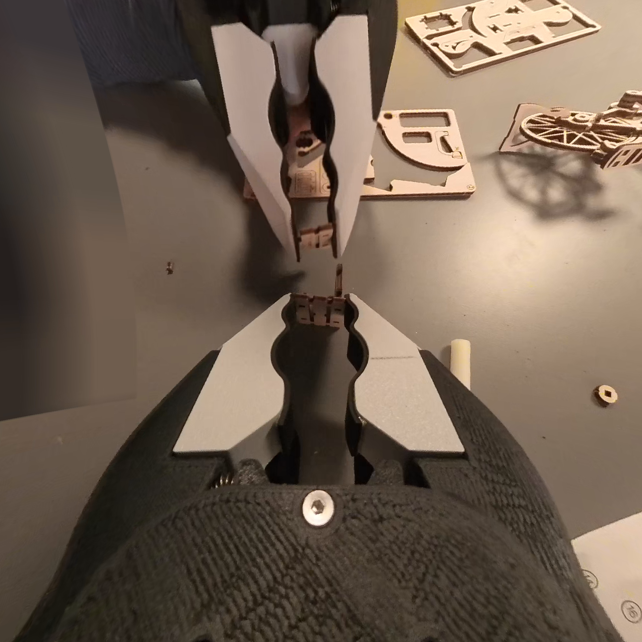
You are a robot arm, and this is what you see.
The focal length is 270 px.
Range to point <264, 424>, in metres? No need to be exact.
Approximately 0.07 m
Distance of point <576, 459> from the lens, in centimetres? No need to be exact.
Approximately 13 cm
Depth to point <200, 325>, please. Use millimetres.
Approximately 162 mm
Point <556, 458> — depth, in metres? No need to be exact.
Approximately 0.13 m
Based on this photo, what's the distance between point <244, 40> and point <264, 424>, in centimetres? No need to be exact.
Approximately 15 cm
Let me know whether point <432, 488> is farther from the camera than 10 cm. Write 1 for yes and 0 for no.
0
